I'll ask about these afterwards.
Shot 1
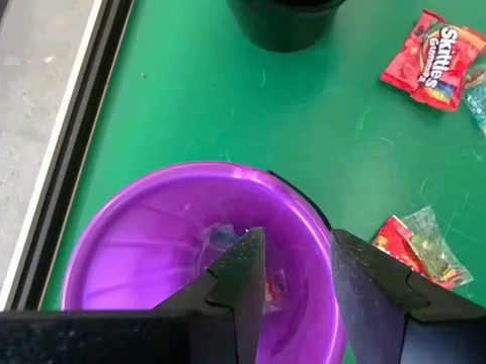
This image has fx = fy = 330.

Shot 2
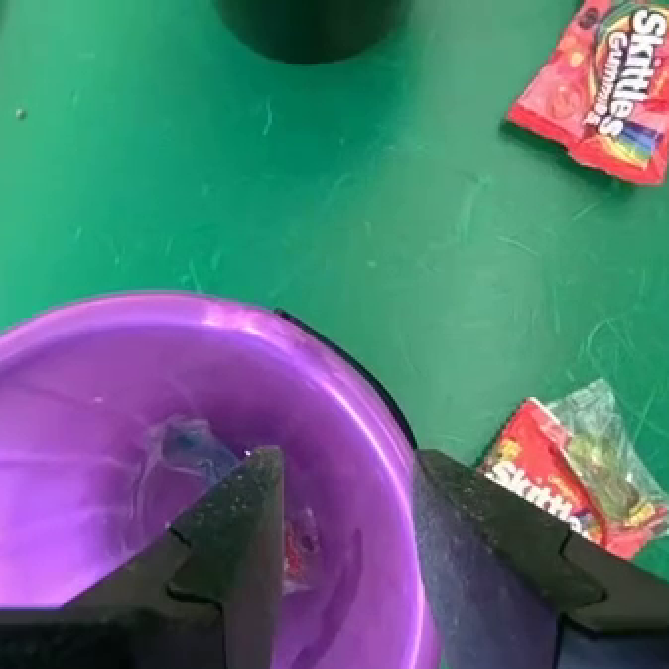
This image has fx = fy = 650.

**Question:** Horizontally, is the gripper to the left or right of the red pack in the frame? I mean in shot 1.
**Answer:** Left

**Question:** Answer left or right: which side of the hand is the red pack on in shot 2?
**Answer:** Right

